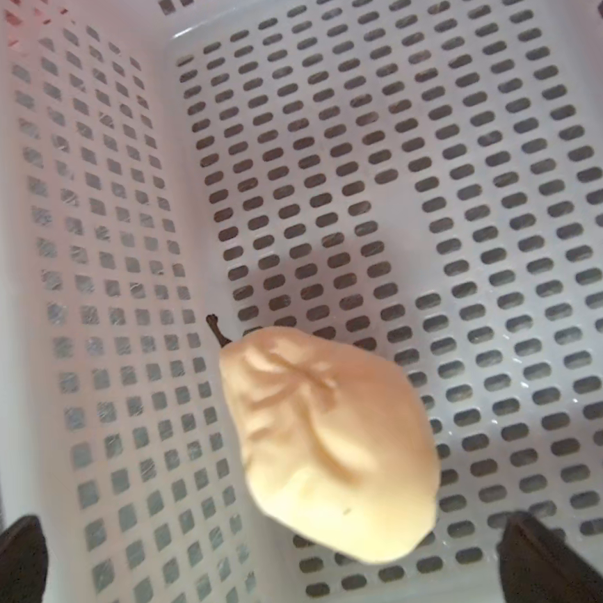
Jaw opening for the pale beige fruit near <341, 467>?
A. 39mm B. 23mm C. 105mm D. 64mm
=> D. 64mm
How far back from the lens is the pale beige fruit near <341, 467>?
A. 427mm B. 149mm C. 252mm
=> B. 149mm
